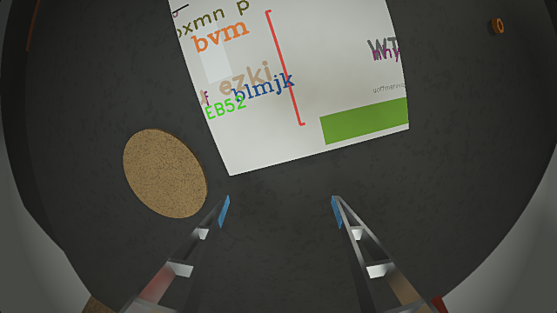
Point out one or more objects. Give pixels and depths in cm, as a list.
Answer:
- book (291, 75): 10.5 cm
- coaster (164, 173): 15.7 cm

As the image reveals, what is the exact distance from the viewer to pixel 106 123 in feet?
0.465

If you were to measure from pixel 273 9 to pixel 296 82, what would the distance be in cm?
4.5

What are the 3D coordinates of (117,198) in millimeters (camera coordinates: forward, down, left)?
(179, 51, 194)

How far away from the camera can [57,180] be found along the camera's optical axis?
0.177 metres

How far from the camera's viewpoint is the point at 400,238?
0.639ft

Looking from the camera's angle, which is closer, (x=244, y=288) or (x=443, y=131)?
(x=443, y=131)

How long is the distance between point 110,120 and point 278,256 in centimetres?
22.6

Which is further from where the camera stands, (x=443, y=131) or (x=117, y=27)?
(x=443, y=131)

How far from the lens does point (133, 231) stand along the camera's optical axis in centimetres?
20.1

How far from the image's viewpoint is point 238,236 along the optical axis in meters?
0.190

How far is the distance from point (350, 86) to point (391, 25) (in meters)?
0.050

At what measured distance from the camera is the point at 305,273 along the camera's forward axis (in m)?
0.218

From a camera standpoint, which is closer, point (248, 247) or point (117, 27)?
point (117, 27)

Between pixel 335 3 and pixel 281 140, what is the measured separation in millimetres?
90

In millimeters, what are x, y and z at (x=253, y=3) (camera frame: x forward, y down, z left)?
(88, -86, 14)

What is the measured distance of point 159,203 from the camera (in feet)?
0.565

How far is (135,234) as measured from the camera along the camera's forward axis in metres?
0.203
